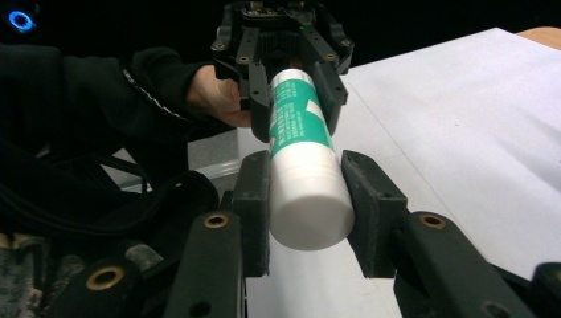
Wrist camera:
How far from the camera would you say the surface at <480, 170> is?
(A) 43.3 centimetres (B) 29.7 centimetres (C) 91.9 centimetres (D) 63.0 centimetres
B
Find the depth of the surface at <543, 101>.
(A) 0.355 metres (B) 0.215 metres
A
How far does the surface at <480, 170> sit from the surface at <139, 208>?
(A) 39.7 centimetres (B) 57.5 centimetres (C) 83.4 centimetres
A
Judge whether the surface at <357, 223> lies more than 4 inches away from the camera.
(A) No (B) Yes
A
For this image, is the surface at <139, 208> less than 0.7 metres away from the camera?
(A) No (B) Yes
B
